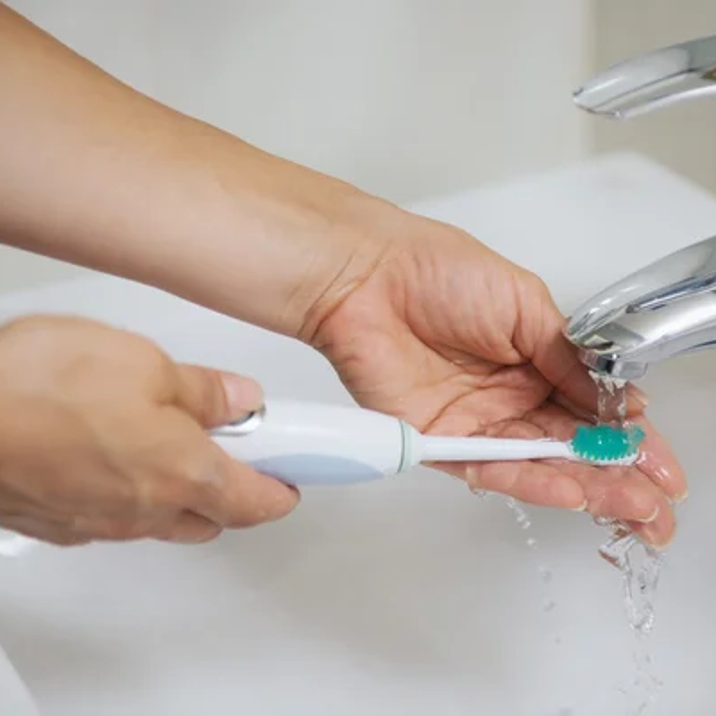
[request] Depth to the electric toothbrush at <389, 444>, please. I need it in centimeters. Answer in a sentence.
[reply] The distance between the camera and the electric toothbrush at <389, 444> comes out to 56.2 centimeters.
